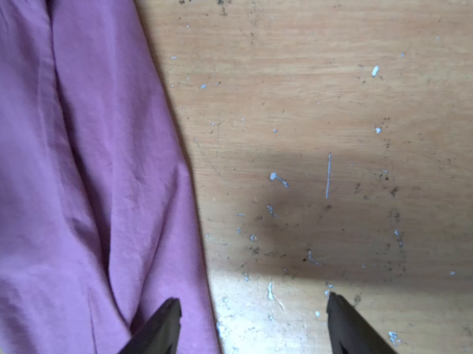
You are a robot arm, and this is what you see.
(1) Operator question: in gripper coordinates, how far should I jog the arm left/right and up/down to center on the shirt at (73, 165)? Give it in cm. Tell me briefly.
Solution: You'd move 13.3cm to the left and 3.1cm up.
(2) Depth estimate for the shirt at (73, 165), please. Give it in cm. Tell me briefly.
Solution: It's roughly 16.1cm from the lens.
